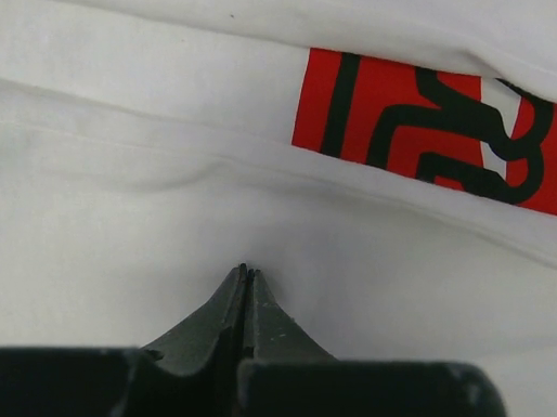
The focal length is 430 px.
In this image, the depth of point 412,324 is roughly 167 millimetres.
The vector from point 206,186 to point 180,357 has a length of 76 millimetres.
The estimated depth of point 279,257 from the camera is 151 millimetres.
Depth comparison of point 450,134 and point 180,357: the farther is point 450,134.
